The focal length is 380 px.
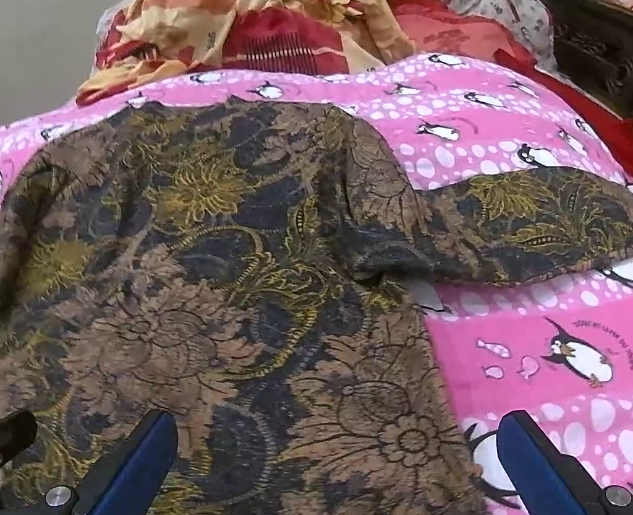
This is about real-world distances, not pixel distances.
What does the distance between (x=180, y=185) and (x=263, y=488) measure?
0.28m

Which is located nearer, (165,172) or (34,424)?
(34,424)

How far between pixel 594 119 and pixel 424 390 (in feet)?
1.97

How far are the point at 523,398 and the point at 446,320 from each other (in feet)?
0.24

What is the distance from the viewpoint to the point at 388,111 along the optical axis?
43.7 cm

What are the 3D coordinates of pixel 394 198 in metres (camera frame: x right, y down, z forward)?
(0.053, -0.041, 0.257)

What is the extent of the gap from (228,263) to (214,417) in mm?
126

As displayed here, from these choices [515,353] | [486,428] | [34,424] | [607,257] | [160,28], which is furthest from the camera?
[160,28]

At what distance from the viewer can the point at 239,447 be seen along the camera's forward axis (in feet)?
0.59

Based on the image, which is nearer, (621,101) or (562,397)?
(562,397)

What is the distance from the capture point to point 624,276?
24.1 cm

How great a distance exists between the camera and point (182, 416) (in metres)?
0.20

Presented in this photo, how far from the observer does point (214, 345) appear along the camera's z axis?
232 millimetres

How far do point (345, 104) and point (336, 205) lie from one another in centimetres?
21.8

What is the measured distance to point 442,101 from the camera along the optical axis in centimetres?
43.5

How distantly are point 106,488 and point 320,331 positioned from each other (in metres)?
0.17

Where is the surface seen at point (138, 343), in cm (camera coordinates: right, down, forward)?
(-12.2, 5.5, 23.5)

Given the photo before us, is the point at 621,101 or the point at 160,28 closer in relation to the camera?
the point at 160,28

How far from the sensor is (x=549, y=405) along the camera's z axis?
0.19 metres

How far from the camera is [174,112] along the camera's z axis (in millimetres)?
415

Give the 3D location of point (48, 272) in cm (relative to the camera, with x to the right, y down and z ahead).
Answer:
(-25.7, 0.6, 30.1)

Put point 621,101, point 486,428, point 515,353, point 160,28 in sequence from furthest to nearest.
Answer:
point 621,101 → point 160,28 → point 515,353 → point 486,428

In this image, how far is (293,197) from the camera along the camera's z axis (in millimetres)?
325
